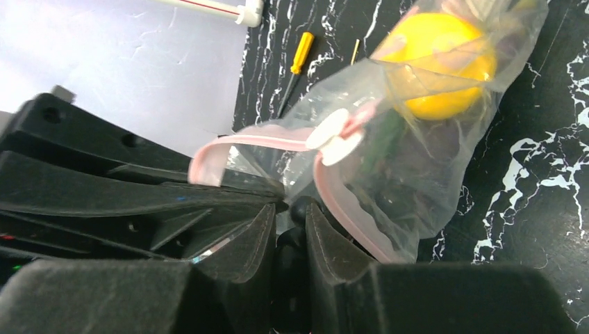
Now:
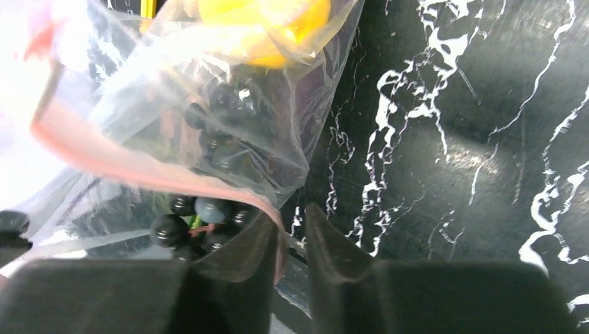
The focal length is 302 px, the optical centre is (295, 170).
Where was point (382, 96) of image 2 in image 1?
[514, 160]
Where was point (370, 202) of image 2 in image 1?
[482, 257]
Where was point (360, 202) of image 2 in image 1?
[471, 255]
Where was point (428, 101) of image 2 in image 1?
[567, 173]
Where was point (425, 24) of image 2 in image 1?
[576, 101]
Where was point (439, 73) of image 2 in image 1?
[585, 149]
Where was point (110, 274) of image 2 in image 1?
on the gripper
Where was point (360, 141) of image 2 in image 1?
[482, 198]
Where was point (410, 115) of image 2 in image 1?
[543, 183]
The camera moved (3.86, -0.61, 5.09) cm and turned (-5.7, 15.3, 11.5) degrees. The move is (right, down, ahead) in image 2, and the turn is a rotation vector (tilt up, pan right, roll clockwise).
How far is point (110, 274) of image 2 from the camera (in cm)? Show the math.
Match in image 1: it moves with the camera, so can't triangulate
Depth by eye ≈ 3.4 cm
